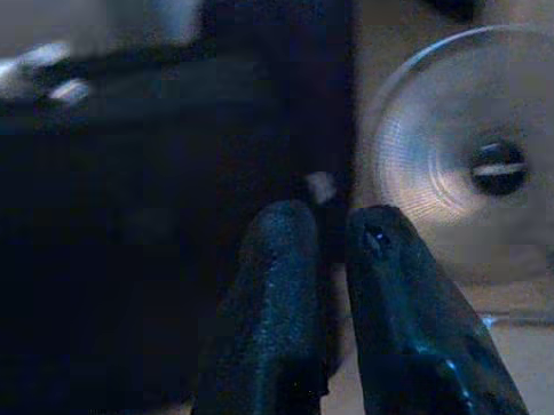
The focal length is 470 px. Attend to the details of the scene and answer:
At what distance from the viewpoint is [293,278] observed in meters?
0.069

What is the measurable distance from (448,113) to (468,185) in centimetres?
13.2

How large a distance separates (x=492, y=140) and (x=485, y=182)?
0.240 feet

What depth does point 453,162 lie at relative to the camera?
805 mm

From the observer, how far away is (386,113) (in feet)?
2.664

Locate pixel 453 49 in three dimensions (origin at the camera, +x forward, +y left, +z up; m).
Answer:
(0.727, -0.283, 0.253)

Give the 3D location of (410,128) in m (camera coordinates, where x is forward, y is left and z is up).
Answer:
(0.805, -0.234, 0.139)

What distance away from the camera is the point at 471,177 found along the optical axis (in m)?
0.800

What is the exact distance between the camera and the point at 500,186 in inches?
30.94

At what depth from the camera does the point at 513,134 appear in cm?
76.6

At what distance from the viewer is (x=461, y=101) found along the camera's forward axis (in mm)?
767

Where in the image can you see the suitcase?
[95,237]

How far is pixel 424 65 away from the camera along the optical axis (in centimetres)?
75.6
